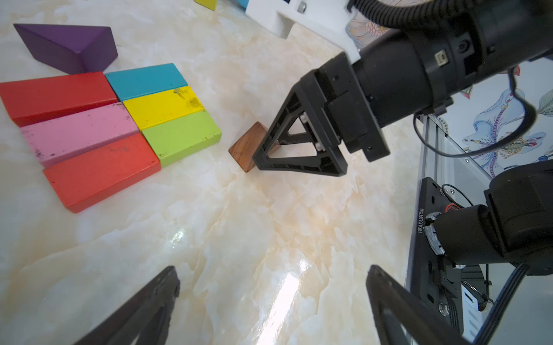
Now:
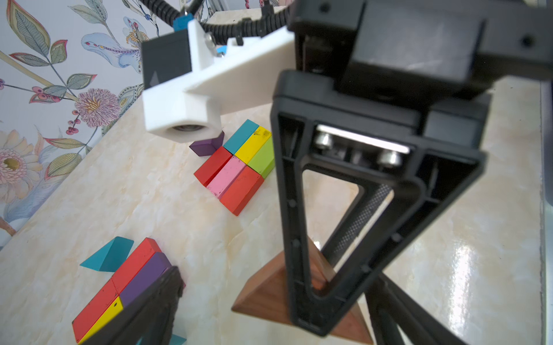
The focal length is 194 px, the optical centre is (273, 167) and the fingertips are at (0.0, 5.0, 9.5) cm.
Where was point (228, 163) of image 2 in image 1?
[103, 110]
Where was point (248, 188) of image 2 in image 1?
[124, 173]
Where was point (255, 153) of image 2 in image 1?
[165, 121]
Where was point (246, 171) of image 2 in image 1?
[134, 142]
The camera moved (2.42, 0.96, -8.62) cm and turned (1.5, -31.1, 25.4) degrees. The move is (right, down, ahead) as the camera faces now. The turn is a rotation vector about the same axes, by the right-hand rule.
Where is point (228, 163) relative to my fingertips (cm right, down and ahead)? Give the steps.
Same point in image 1: (103, 110)
Lens distortion: small
With the camera's turn undone = (103, 110) rotated by (-1.5, 31.1, -25.4) degrees = (232, 168)
Shift in y = 168 - 163 = 5 px, too small to triangulate
Depth ~ 29.1 cm
Right of the camera = (x - centre x) * depth / focal length = (228 - 273) * 29.1 / 194 = -6.8 cm
Down from the camera = (y - centre y) * depth / focal length = (163 - 167) * 29.1 / 194 = -0.6 cm
From the fingertips = (right, down, depth) - fingertips = (-6.8, -0.6, 29.1) - (0.0, 5.0, 9.5) = (-6.8, -5.6, 19.6) cm
If I closed now, would that point be between the fingertips? no
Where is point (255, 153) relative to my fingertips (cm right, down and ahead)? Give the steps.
Same point in image 1: (165, 121)
Lens distortion: small
With the camera's turn undone = (165, 121) rotated by (-1.5, 31.1, -25.4) degrees = (270, 154)
Shift in x = 270 - 255 = 15 px
Pixels from centre = 270 - 273 = -3 px
Depth = (focal length * move right - pixels from centre * move ahead) / shift = (194 * 2.42 - (-3) * (-8.62)) / 15 = (469.48 - 25.86) / 15 = 443.62 / 15 = 29.6 cm
Right of the camera = (x - centre x) * depth / focal length = (255 - 273) * 29.6 / 194 = -2.7 cm
Down from the camera = (y - centre y) * depth / focal length = (153 - 167) * 29.6 / 194 = -2.1 cm
From the fingertips = (right, down, depth) - fingertips = (-2.7, -2.1, 29.6) - (0.0, 5.0, 9.5) = (-2.7, -7.1, 20.1) cm
If I closed now, would that point be between the fingertips? no
